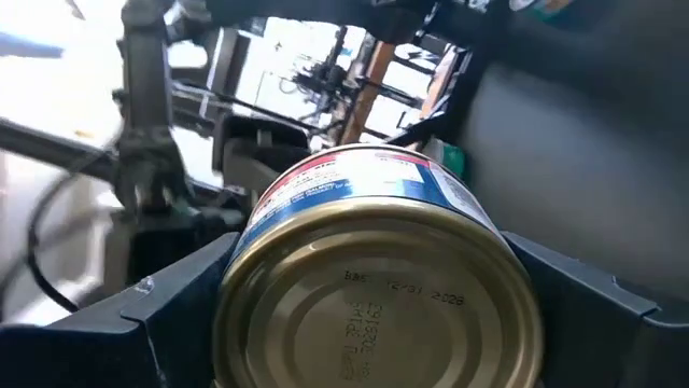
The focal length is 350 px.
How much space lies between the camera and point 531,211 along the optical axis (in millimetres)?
316

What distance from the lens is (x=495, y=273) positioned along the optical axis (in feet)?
0.25

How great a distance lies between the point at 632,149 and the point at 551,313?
226 mm

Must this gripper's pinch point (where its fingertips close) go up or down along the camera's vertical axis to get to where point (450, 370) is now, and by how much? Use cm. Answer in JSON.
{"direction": "down", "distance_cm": 2.3}

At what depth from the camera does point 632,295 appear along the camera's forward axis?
66 millimetres

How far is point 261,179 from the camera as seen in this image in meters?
0.21

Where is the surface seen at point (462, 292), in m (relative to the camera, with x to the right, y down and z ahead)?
(0.026, 0.022, 0.077)

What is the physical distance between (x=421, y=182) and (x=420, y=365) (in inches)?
1.72

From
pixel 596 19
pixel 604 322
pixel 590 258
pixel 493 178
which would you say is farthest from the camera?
pixel 493 178

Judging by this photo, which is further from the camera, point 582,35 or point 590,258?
point 582,35

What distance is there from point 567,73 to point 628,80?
0.236 feet

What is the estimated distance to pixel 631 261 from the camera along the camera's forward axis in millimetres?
214

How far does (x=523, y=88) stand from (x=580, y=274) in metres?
0.37

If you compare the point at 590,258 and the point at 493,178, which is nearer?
the point at 590,258

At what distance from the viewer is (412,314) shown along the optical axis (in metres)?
0.08

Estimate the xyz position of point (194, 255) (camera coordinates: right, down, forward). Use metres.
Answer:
(-0.037, 0.015, 0.087)

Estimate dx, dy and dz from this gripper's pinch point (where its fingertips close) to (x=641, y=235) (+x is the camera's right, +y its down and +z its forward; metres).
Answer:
(0.173, 0.007, 0.104)

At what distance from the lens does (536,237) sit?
299 millimetres

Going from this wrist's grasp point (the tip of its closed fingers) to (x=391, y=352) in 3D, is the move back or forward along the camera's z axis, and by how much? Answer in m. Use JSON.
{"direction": "back", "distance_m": 0.028}

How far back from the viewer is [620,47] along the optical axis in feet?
0.90

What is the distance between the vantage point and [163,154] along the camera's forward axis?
31.0 centimetres

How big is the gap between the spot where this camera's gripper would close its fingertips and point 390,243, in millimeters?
36

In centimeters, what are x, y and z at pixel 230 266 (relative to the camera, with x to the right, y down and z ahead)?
(-2.7, 1.7, 8.2)

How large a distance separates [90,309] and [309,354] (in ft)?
0.15

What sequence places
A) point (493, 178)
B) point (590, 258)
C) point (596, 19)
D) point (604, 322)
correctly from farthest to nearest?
1. point (493, 178)
2. point (596, 19)
3. point (590, 258)
4. point (604, 322)

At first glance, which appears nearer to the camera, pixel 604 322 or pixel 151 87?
pixel 604 322
